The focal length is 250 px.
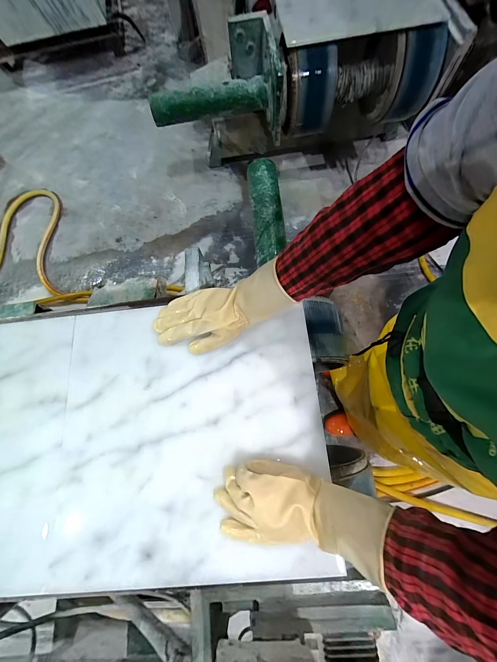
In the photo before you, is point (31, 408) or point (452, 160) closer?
point (452, 160)

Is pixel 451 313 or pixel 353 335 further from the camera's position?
pixel 353 335

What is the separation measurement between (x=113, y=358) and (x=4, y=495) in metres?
0.28

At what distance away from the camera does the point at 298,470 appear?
39.2 cm

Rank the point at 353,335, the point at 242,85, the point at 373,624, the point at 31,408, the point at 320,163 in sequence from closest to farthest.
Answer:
the point at 373,624 < the point at 31,408 < the point at 242,85 < the point at 353,335 < the point at 320,163

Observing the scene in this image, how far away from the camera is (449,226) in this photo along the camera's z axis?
0.21 meters

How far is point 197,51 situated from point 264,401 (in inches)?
100.78

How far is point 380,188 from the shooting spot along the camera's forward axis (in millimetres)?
232

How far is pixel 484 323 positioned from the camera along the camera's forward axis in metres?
0.18

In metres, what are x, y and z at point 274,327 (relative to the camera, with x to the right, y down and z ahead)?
(0.049, -0.007, 0.482)

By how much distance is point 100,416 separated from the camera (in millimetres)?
455

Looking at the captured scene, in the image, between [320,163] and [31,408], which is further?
[320,163]

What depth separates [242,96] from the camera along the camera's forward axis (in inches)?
33.92

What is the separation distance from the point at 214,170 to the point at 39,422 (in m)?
1.63

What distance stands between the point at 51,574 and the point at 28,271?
63.76 inches

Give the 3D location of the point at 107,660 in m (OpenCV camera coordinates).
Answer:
(-0.362, 0.848, 0.653)

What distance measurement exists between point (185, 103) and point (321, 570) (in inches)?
49.96

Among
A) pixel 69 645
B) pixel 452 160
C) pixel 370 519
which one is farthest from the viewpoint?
pixel 69 645

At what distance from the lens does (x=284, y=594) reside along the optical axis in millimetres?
406

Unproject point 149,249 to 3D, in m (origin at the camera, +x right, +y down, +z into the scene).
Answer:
(-0.579, -0.476, 1.490)

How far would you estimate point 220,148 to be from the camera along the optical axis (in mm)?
1468

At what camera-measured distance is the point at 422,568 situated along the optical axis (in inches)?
8.75

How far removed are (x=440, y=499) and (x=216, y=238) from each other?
1583mm
